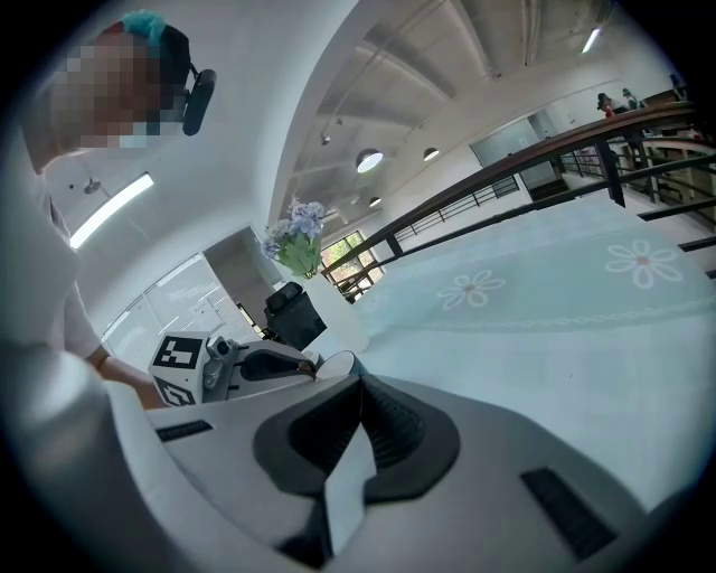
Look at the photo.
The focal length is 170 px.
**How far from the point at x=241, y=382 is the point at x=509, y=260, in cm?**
54.6cm

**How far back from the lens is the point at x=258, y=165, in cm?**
142.9cm

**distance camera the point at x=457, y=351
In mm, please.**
230mm

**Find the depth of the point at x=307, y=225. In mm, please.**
322mm

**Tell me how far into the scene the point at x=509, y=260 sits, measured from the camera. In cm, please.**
32.1cm

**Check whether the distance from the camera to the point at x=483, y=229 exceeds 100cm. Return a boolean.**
false

